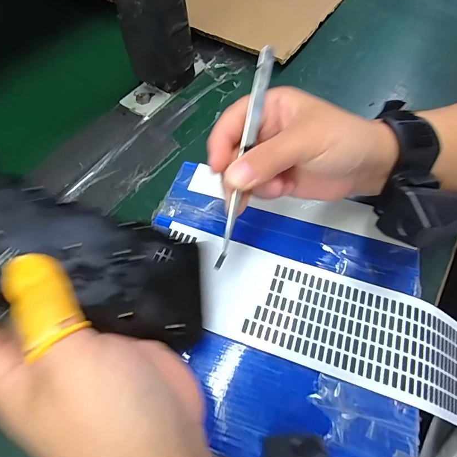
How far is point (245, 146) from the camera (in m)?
0.199
